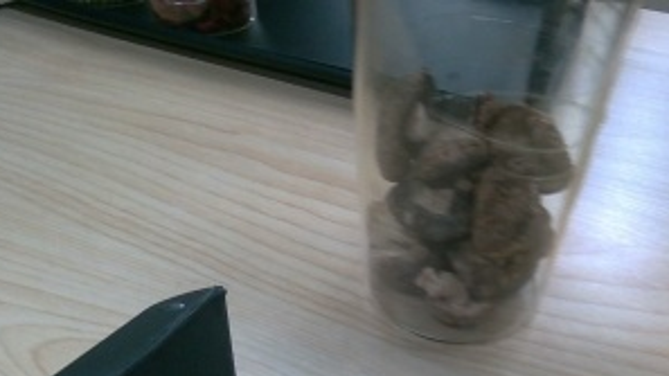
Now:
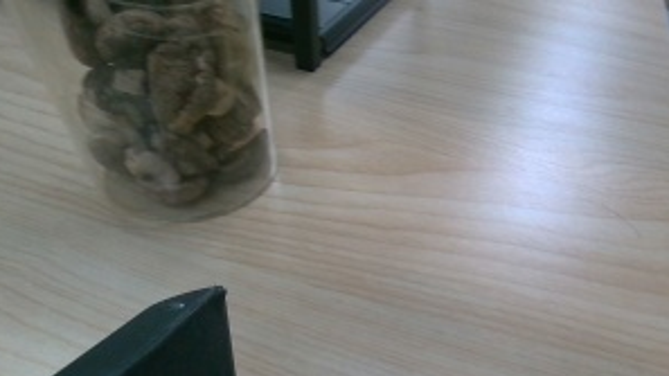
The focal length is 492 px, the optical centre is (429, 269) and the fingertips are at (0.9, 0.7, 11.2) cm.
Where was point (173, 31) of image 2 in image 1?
[509, 157]
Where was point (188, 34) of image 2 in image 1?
[524, 161]
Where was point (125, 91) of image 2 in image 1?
[436, 211]
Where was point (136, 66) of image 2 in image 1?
[448, 186]
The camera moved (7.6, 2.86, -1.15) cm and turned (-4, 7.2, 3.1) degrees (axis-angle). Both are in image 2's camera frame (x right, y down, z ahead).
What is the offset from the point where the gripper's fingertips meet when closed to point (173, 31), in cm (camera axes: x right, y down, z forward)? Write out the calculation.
In image 1: (509, 157)
Lens distortion: small
Corrected for the turn = (509, 157) rotated by (4, -7.2, -3.1) degrees = (440, 119)
Disparity in x = 440 - 173 = 267 px
Pixels from centre = 440 - 429 = 11 px
Depth = (focal length · move right - pixels from centre · move ahead) / disparity = (492 · 7.6 - 11 · (-1.15)) / 267 = (3739.2 - (-12.65)) / 267 = 3751.85 / 267 = 14.1 cm
Right of the camera ≈ -7.5 cm
Down from the camera ≈ -6.9 cm
Offset = (right, down, depth) - fingertips = (-7.5, -6.9, 14.1) - (0.9, 0.7, 11.2) = (-8.4, -7.6, 2.9) cm
If I closed now, would that point be between the fingertips? no
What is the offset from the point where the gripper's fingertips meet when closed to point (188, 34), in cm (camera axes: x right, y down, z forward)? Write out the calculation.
In image 1: (524, 161)
Lens distortion: small
Corrected for the turn = (524, 161) rotated by (4, -7.2, -3.1) degrees = (455, 123)
Disparity in x = 455 - 188 = 267 px
Pixels from centre = 455 - 429 = 26 px
Depth = (focal length · move right - pixels from centre · move ahead) / disparity = (492 · 7.6 - 26 · (-1.15)) / 267 = (3739.2 - (-29.9)) / 267 = 3769.1 / 267 = 14.1 cm
Right of the camera = (x - centre x) · depth / focal length = (188 - 429) · 14.1 / 492 = -6.9 cm
Down from the camera = (y - centre y) · depth / focal length = (34 - 269) · 14.1 / 492 = -6.7 cm
Offset = (right, down, depth) - fingertips = (-6.9, -6.7, 14.1) - (0.9, 0.7, 11.2) = (-7.8, -7.4, 2.9) cm
If I closed now, would that point be between the fingertips? no
